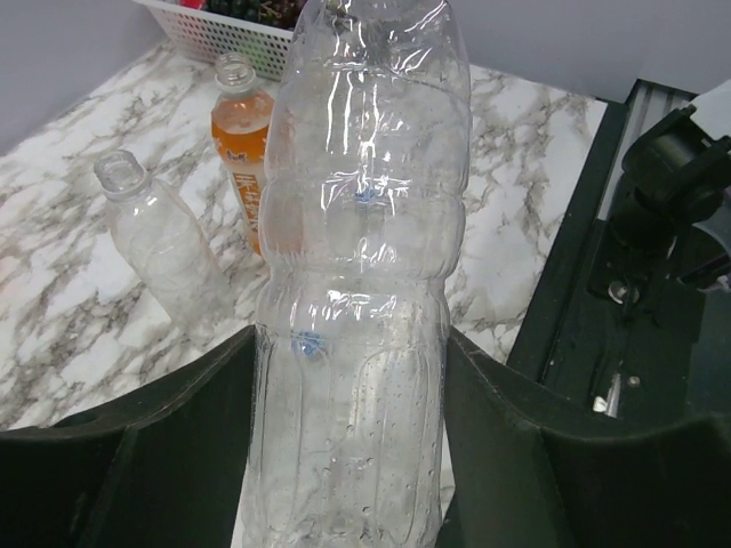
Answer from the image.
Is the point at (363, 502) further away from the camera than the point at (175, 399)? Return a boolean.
true

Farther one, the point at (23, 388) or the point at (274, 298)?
point at (23, 388)

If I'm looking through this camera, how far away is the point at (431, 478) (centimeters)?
13.4

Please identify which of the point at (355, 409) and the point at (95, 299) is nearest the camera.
point at (355, 409)

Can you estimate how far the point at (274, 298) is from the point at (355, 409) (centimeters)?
4.0

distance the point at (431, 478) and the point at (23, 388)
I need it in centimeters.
45.5

